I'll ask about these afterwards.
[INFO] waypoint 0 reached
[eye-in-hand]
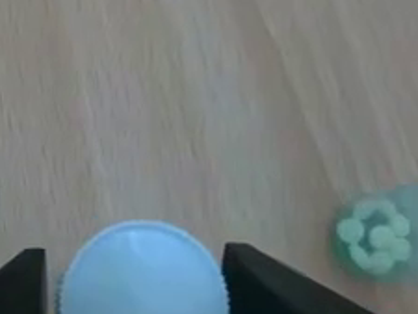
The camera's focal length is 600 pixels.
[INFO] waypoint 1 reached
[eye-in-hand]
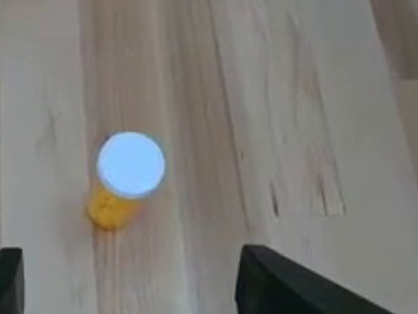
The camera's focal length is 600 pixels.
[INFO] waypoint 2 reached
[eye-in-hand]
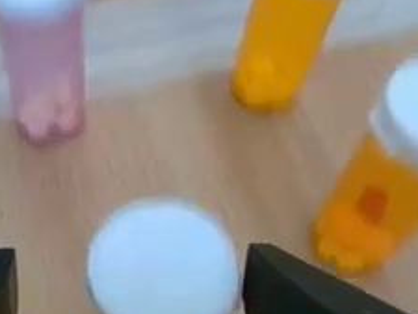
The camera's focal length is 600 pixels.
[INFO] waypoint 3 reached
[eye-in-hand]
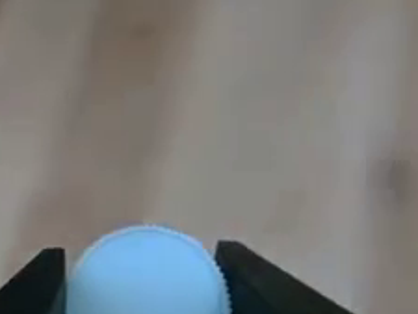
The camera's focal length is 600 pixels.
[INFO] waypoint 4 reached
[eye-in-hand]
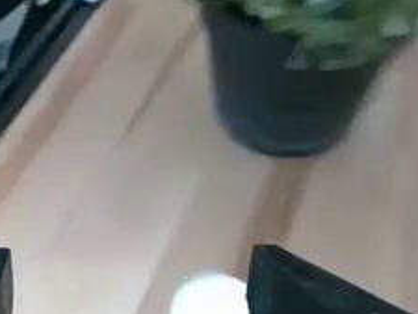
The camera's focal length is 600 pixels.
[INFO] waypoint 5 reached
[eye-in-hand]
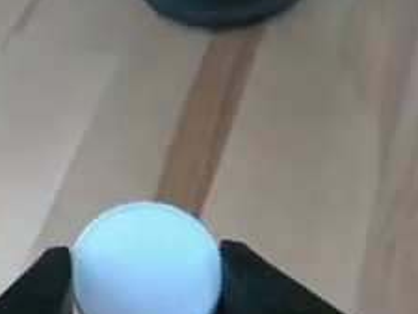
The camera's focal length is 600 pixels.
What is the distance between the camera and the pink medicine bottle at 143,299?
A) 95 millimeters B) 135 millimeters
A
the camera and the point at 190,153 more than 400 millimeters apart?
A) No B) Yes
A
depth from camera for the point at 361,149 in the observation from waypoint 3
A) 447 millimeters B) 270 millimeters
B
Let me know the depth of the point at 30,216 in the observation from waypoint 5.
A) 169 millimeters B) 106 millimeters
A
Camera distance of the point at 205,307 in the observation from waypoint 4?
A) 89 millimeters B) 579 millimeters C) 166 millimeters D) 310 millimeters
C
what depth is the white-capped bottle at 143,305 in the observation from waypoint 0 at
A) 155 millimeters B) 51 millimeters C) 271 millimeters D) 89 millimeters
D
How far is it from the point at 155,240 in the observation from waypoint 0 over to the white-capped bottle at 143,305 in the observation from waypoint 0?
10 millimeters
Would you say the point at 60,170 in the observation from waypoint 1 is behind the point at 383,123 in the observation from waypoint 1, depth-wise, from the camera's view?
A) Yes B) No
B
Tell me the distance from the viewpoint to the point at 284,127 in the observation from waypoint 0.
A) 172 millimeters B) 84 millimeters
A
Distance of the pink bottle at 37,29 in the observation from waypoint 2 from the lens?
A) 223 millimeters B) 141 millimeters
B
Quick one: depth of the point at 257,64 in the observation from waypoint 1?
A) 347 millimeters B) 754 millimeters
A
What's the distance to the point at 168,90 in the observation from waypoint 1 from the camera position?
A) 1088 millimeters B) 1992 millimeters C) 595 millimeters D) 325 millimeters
D
